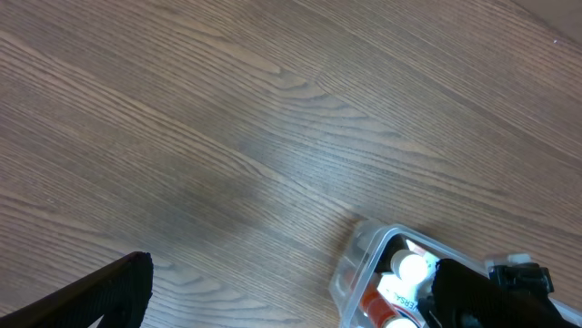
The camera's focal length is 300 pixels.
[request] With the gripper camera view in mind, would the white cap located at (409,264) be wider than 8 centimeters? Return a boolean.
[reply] False
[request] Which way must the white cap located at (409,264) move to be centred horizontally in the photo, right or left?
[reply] left
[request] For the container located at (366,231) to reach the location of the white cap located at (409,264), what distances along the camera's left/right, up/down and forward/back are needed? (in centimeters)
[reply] 1.3 right, 0.7 down, 11.3 back
